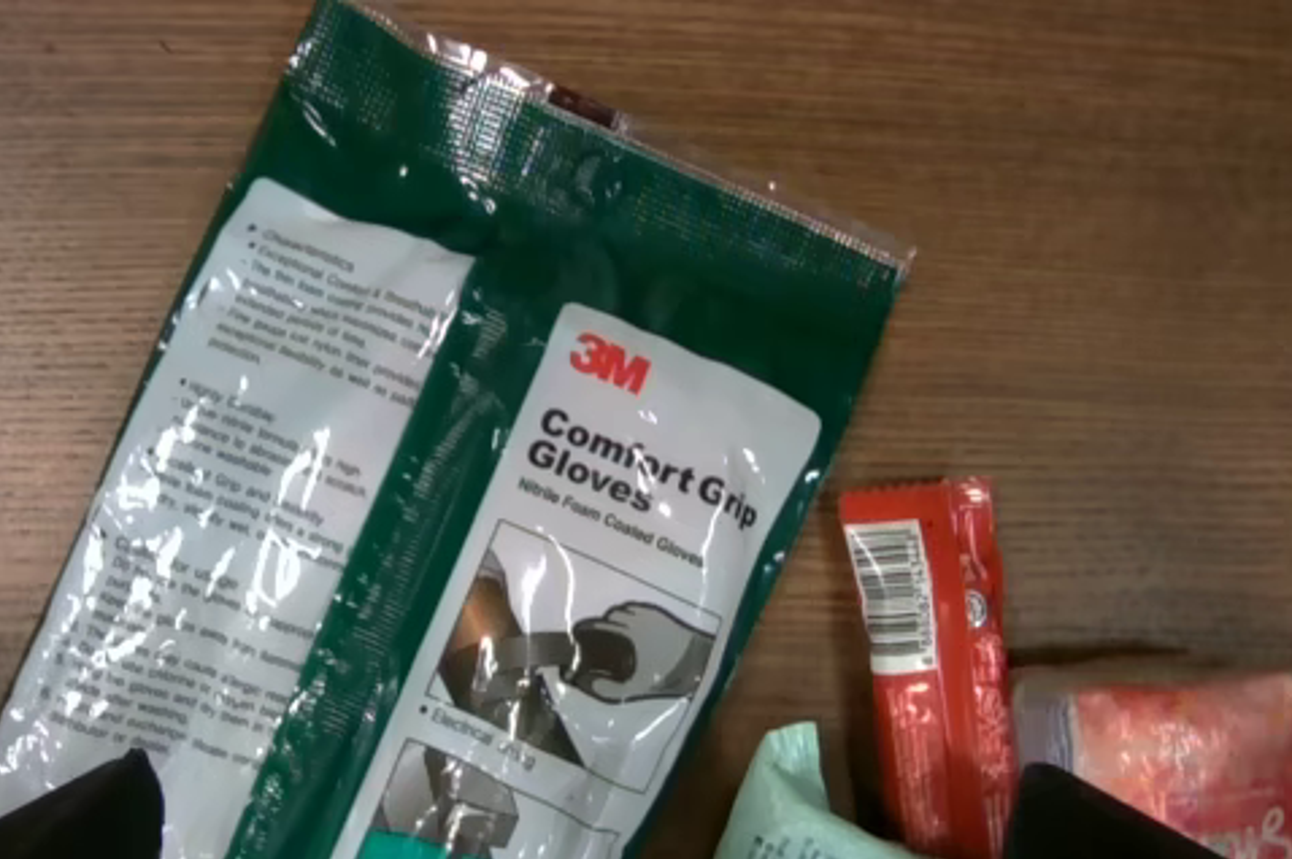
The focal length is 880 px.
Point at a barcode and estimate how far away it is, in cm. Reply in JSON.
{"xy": [890, 557], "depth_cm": 18.7}
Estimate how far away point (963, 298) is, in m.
0.202
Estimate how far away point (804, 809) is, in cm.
16.3
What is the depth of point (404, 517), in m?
0.176
